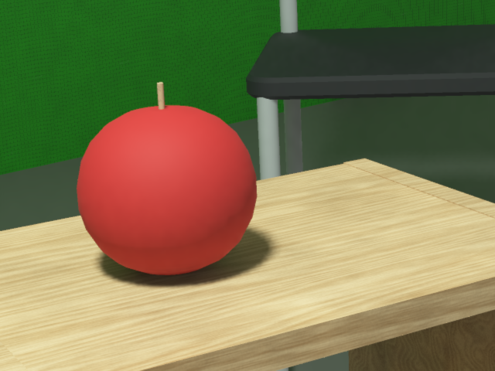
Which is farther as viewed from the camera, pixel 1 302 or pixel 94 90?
pixel 94 90

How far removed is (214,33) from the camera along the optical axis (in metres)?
3.335

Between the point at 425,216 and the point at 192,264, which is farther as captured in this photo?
the point at 425,216

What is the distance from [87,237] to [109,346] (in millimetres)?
125

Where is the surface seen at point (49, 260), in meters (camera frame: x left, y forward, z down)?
(0.083, 0.513, 0.031)

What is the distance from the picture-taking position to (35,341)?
429 mm

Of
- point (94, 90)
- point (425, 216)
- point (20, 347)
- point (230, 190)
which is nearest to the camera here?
point (20, 347)

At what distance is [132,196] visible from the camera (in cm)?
45.4

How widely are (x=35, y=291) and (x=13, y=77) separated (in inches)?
101.11

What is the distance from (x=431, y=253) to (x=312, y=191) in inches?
4.22

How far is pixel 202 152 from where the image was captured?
1.507ft

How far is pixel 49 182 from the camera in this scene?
292.4 centimetres

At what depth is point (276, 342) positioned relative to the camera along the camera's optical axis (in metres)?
0.426

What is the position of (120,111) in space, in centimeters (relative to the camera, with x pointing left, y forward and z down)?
(33.1, 319.2, -19.2)

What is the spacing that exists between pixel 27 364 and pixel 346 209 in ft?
0.651

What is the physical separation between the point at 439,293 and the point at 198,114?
11.5 cm

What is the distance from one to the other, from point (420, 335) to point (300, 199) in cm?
9.4

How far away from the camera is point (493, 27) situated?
1944 mm

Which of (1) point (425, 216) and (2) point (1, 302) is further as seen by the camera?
(1) point (425, 216)

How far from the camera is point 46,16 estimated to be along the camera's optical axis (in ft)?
9.860

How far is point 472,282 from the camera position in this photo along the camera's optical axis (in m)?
0.465

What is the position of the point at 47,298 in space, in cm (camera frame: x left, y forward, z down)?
(7.7, 46.9, 4.3)

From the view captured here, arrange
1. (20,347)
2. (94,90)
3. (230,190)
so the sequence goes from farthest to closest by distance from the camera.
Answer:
1. (94,90)
2. (230,190)
3. (20,347)
